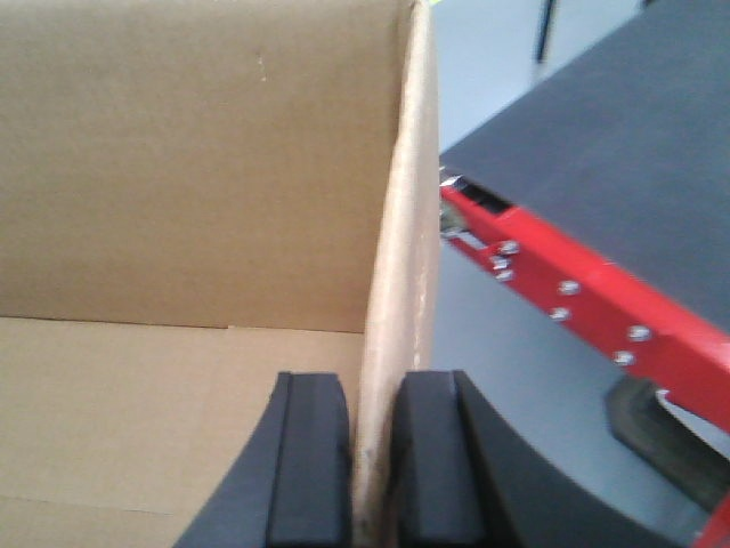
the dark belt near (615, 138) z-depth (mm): 642
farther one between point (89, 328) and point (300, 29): point (89, 328)
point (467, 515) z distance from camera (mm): 75
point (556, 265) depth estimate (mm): 521
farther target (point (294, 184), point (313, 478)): point (294, 184)
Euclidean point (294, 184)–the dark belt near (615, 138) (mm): 510
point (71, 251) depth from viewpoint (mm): 319
